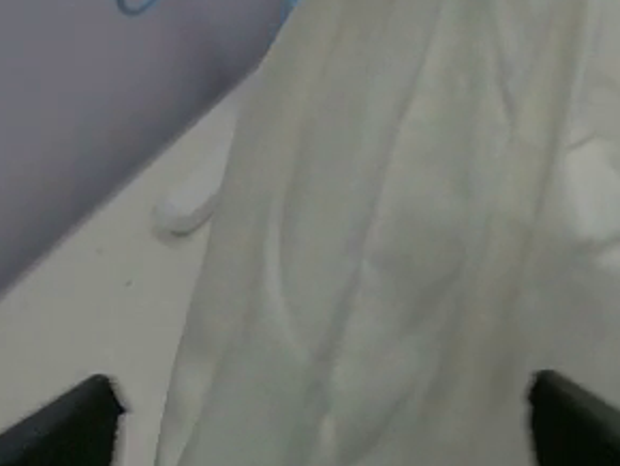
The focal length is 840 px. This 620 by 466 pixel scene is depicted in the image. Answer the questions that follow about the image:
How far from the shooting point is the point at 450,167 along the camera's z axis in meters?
0.153

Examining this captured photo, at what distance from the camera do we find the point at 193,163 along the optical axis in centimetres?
73.9

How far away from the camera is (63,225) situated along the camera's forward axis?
0.768 metres

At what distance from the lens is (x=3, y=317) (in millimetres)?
680

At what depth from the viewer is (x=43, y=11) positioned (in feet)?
2.190

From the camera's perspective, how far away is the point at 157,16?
75.1cm

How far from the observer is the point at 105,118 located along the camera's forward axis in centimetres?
75.5

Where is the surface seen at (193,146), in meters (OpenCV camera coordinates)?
(-0.103, -0.076, 0.754)

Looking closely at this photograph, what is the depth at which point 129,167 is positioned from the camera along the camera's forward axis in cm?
80.1

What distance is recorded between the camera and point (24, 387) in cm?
63.3
